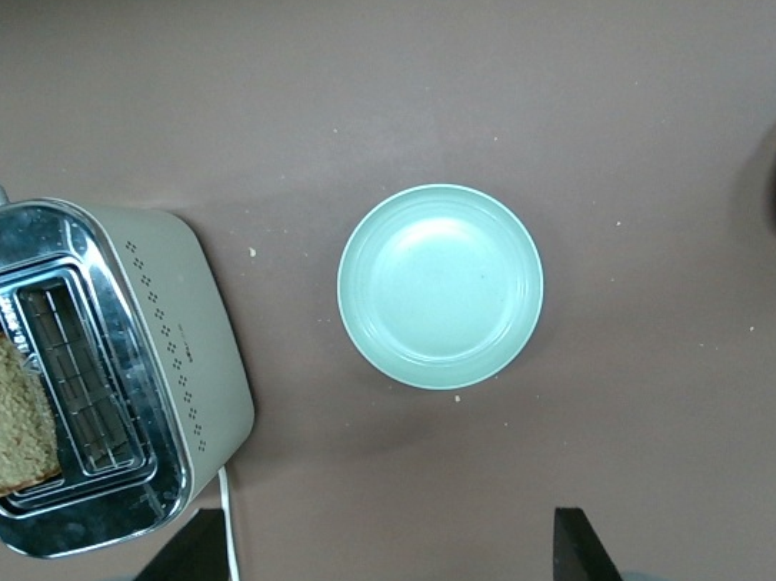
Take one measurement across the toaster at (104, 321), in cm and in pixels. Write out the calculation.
True span ≈ 23.9 cm
Edges: (94, 205), (125, 538)
Span in the image = sqrt((125 - 94)^2 + (538 - 205)^2) = 334 px
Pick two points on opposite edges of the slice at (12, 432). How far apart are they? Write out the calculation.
True span ≈ 10.2 cm
Edges: (12, 343), (12, 491)
Span in the image = 491 - 343 = 148 px
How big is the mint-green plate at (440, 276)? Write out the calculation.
True span ≈ 19.8 cm
Edges: (337, 286), (542, 286)
Span in the image = 542 - 337 = 205 px
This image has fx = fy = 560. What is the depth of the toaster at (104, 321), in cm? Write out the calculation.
Depth = focal length * true span / span in the image = 560 * 23.9 / 334 = 40.1 cm
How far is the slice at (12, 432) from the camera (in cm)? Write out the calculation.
Depth = focal length * true span / span in the image = 560 * 10.2 / 148 = 38.6 cm
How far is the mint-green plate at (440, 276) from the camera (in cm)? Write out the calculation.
Depth = focal length * true span / span in the image = 560 * 19.8 / 205 = 54.1 cm
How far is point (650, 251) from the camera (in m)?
0.558
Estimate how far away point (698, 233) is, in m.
0.557
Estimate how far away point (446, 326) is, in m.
0.556
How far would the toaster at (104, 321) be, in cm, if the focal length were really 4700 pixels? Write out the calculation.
Depth = focal length * true span / span in the image = 4700 * 23.9 / 334 = 336.3 cm
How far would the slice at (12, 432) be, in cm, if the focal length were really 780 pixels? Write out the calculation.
Depth = focal length * true span / span in the image = 780 * 10.2 / 148 = 53.8 cm
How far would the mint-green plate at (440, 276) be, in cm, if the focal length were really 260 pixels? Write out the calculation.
Depth = focal length * true span / span in the image = 260 * 19.8 / 205 = 25.1 cm
